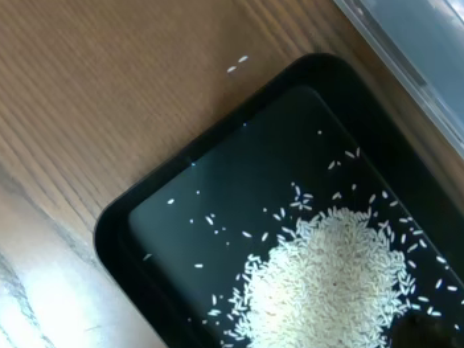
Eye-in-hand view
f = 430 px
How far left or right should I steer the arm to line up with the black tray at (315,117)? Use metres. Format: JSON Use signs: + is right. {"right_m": 0.088}
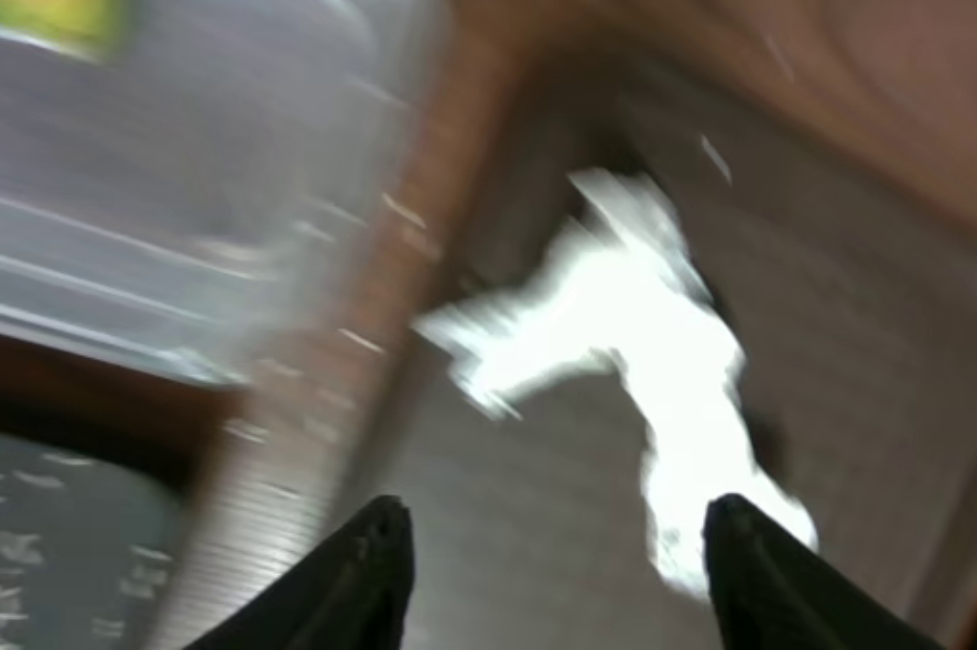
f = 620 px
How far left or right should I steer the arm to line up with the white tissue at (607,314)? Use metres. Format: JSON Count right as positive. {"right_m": 0.022}
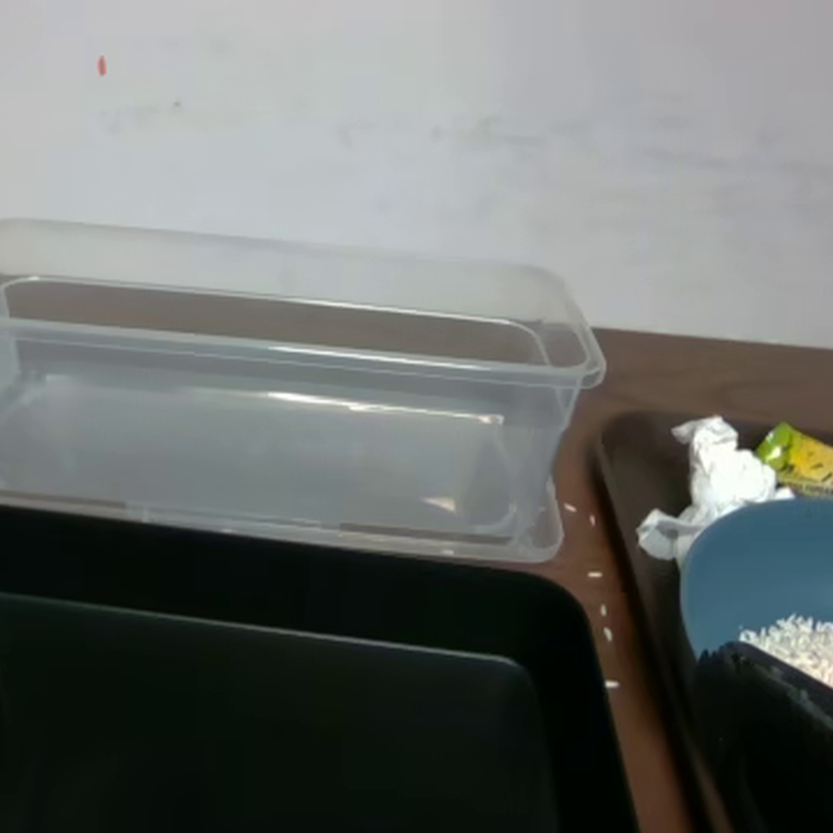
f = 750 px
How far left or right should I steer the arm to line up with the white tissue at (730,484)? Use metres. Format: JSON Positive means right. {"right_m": 0.196}
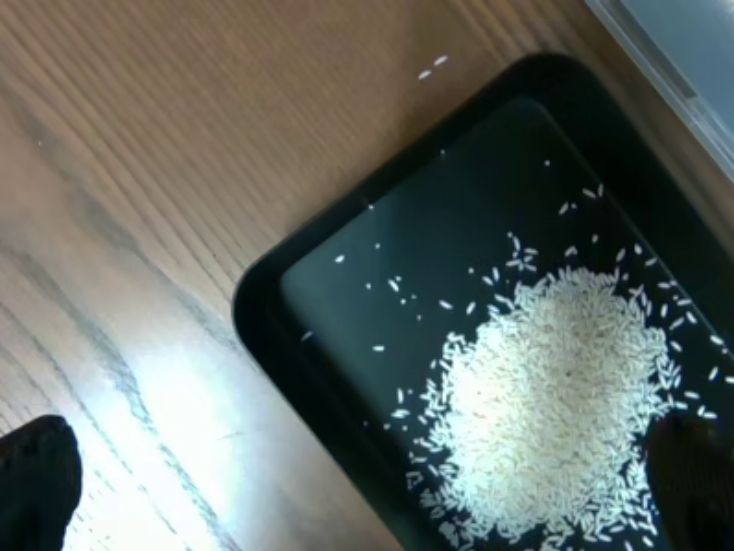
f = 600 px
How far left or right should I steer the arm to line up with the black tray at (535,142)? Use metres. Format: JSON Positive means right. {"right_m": 0.086}
